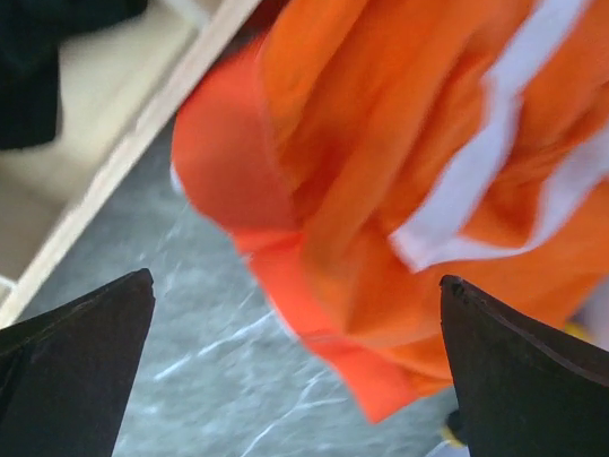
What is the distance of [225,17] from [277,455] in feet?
0.899

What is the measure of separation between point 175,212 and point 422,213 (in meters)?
0.105

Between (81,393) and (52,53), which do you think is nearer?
(81,393)

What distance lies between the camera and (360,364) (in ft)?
0.844

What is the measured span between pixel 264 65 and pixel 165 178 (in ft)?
0.268

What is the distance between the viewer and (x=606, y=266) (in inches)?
9.21

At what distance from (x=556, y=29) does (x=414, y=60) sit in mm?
53

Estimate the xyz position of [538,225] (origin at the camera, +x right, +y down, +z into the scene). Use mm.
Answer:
(97, -1, 200)

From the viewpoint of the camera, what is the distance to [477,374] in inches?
4.46

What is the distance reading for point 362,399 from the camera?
27.1 centimetres

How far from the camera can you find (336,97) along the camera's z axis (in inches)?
6.28

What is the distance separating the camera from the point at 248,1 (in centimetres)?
13.4

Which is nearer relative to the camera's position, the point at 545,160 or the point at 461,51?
the point at 461,51

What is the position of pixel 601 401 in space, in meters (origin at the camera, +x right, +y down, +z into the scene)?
(0.040, 0.023, 0.064)

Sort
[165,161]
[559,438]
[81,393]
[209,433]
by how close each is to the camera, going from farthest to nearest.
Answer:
1. [209,433]
2. [165,161]
3. [81,393]
4. [559,438]

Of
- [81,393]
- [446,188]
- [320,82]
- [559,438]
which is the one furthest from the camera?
[446,188]

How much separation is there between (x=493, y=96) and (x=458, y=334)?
9.0cm

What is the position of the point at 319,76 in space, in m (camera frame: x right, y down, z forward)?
(0.005, -0.047, 0.151)

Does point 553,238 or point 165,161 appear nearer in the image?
point 165,161

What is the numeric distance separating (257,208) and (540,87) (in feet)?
0.369

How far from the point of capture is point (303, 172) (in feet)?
0.551

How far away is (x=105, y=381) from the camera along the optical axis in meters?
0.117

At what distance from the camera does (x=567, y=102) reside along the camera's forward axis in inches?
7.03
